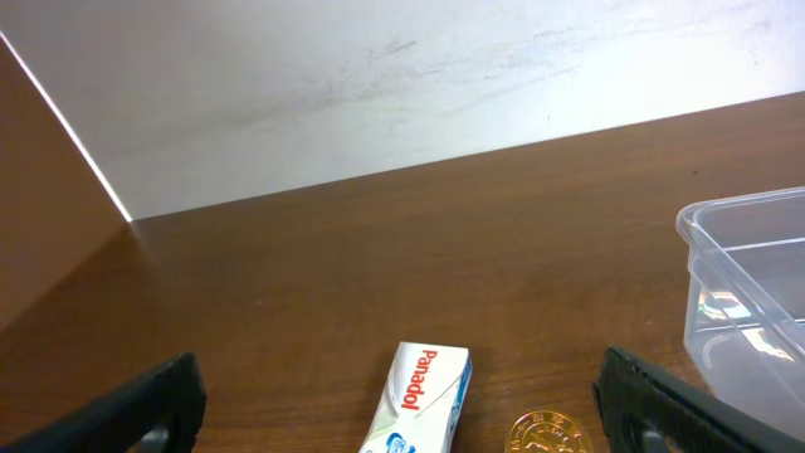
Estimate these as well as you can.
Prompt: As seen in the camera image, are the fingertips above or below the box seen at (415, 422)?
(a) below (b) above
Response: (b)

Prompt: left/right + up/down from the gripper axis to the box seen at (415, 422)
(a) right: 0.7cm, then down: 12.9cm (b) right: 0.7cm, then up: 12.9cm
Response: (a)

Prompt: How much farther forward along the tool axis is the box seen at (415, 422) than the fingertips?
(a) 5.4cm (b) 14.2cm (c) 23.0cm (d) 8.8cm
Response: (d)

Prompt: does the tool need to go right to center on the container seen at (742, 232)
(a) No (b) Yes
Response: (b)

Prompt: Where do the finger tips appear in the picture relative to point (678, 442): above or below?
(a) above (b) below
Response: (a)

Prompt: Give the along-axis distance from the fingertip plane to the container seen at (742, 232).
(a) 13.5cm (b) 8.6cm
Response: (a)

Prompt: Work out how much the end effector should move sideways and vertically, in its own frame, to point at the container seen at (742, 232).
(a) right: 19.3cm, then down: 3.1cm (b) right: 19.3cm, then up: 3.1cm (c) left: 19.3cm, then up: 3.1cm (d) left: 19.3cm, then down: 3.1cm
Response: (a)

